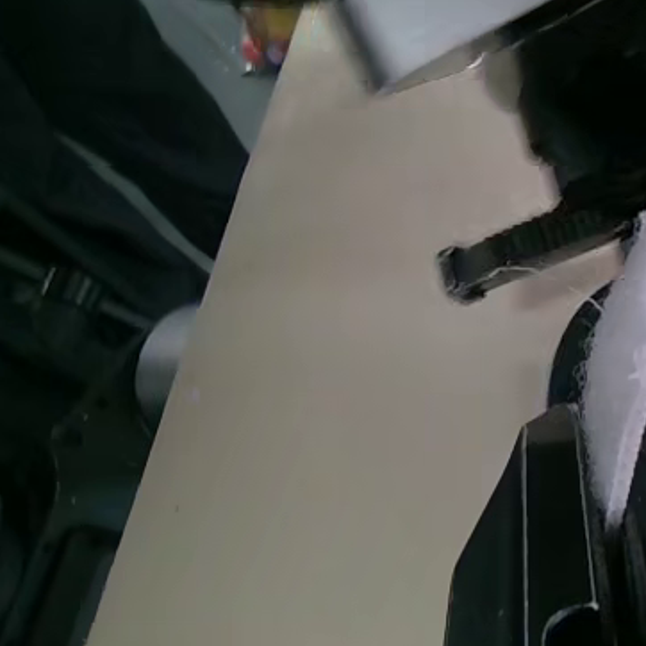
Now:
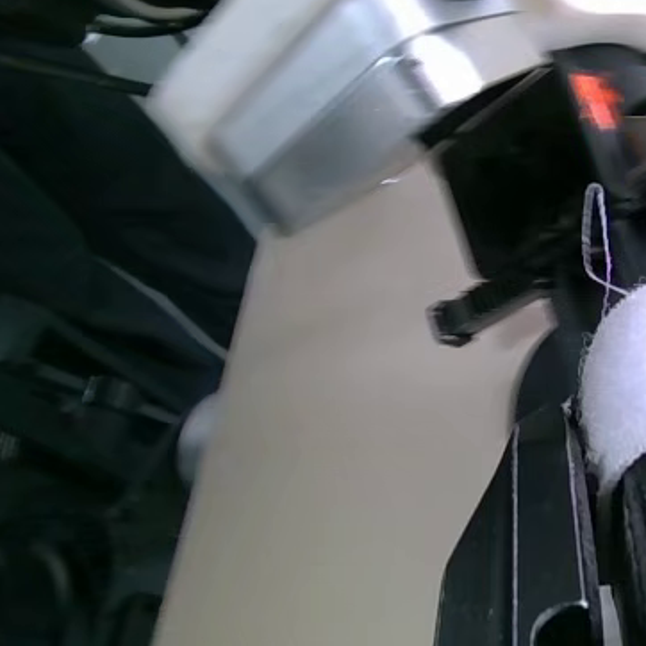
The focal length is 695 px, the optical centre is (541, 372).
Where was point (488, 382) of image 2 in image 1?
[507, 339]
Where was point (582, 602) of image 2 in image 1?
on the gripper
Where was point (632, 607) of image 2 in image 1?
on the gripper
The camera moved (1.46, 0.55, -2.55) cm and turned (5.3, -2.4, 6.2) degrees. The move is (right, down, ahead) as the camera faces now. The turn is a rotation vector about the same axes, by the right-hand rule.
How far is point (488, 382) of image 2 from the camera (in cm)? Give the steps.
In image 1: (507, 339)
Lens distortion: small
With the camera's turn undone = (507, 339) rotated by (-5.3, 2.4, -6.2) degrees = (536, 406)
Parallax in x = 536 − 488 = 48 px
Pixels from centre = 536 − 541 = -5 px
Depth = (focal length × move right − pixels from centre × move ahead) / parallax = (695 × 1.46 − (-5) × (-2.55)) / 48 = (1014.7 − 12.75) / 48 = 1001.95 / 48 = 20.9 cm
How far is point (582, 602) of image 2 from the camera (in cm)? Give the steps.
In image 1: it moves with the camera, so can't triangulate
Depth by eye ≈ 6.0 cm
